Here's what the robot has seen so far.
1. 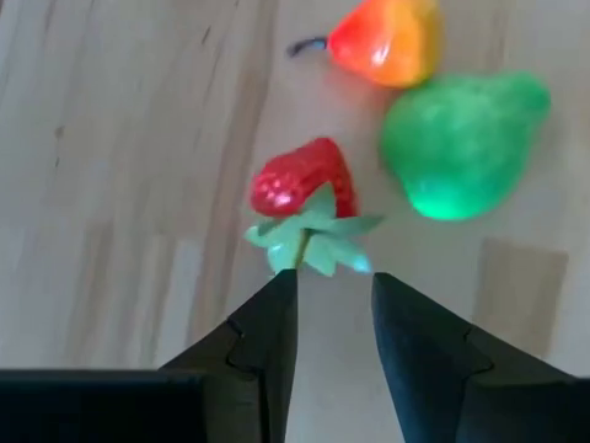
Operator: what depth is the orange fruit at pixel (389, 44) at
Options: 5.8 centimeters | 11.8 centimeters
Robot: 11.8 centimeters
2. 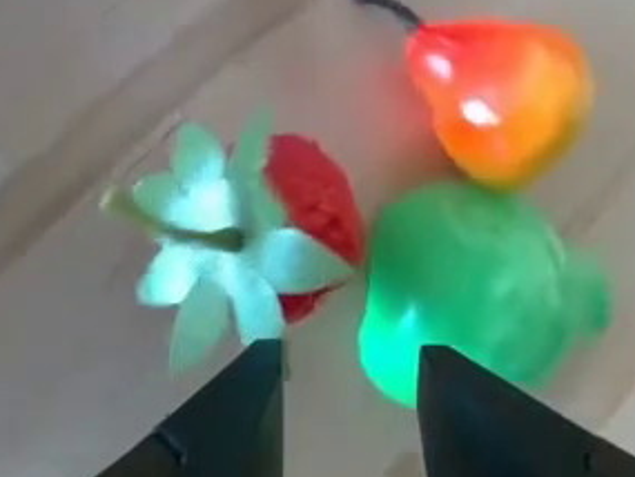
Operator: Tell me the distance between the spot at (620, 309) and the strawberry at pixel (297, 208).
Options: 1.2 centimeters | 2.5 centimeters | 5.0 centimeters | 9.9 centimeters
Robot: 9.9 centimeters
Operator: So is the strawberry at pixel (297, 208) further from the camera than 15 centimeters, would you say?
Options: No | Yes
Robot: No
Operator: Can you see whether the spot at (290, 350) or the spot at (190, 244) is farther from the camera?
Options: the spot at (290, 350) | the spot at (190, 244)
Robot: the spot at (290, 350)
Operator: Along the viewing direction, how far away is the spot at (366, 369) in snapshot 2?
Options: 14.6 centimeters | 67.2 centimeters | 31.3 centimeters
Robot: 14.6 centimeters
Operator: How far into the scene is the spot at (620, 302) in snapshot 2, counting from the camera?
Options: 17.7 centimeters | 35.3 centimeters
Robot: 17.7 centimeters
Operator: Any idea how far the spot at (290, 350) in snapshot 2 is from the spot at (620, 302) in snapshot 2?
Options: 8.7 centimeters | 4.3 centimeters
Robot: 8.7 centimeters
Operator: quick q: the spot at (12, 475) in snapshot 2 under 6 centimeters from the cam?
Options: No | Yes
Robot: No
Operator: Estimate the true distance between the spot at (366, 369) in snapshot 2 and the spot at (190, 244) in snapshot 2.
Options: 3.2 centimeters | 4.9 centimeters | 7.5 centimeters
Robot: 4.9 centimeters
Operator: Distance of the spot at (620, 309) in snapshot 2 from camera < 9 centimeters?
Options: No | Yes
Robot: No
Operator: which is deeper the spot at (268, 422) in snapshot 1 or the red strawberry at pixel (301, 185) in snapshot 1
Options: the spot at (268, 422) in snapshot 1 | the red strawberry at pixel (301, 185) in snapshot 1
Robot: the red strawberry at pixel (301, 185) in snapshot 1
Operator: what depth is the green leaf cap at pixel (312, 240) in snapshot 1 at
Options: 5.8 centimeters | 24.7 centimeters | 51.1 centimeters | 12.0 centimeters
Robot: 12.0 centimeters
